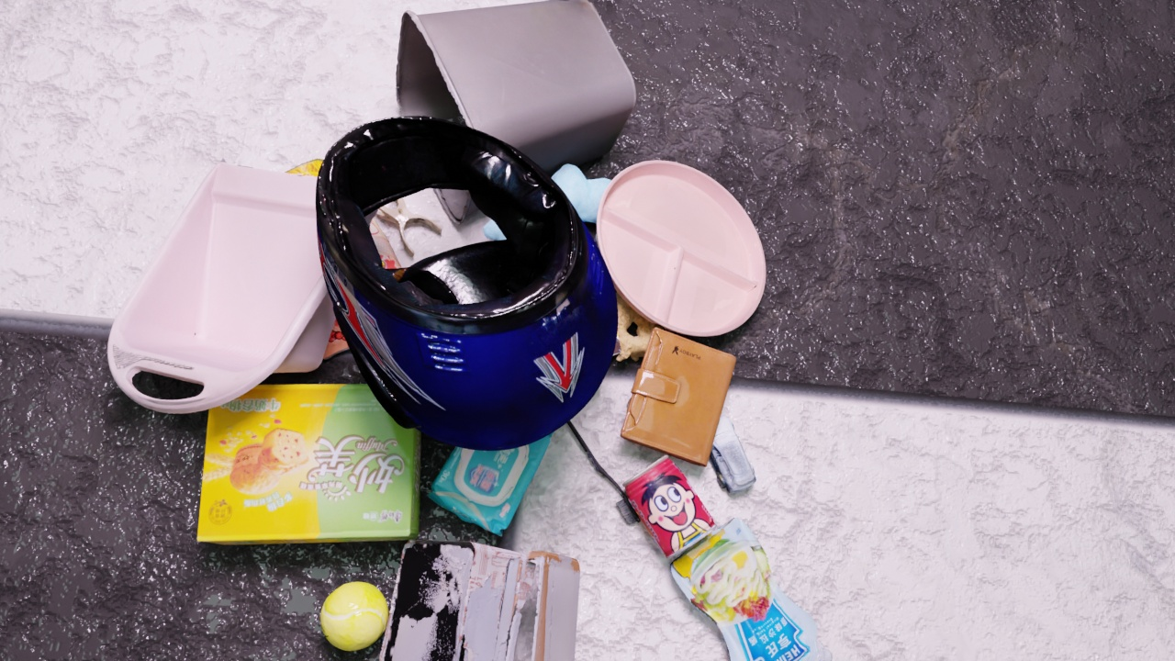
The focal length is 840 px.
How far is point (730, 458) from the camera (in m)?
0.941
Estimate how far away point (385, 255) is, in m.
0.918
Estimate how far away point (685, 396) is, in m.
0.927
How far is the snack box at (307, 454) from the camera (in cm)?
86.5
